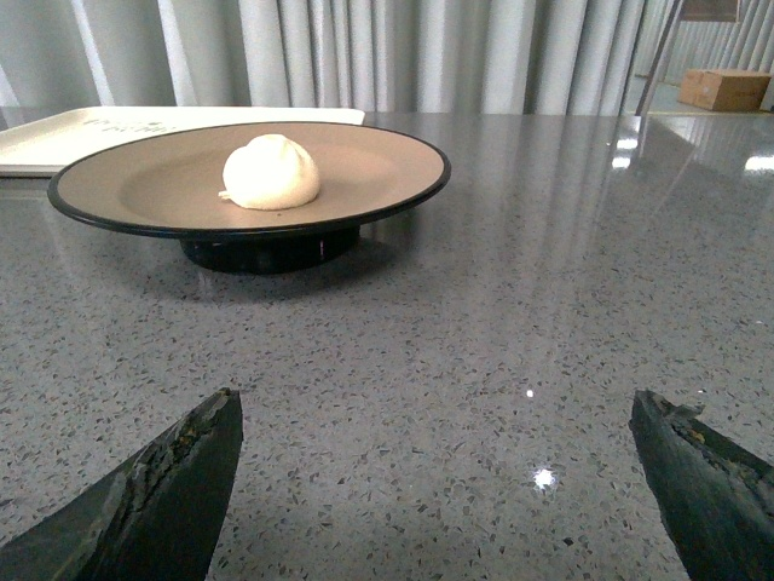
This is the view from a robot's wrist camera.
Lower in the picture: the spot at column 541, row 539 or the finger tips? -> the spot at column 541, row 539
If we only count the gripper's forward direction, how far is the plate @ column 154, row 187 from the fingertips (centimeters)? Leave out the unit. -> 21.3
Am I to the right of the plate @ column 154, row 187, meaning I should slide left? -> yes
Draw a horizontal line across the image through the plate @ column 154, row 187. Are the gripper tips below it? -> yes
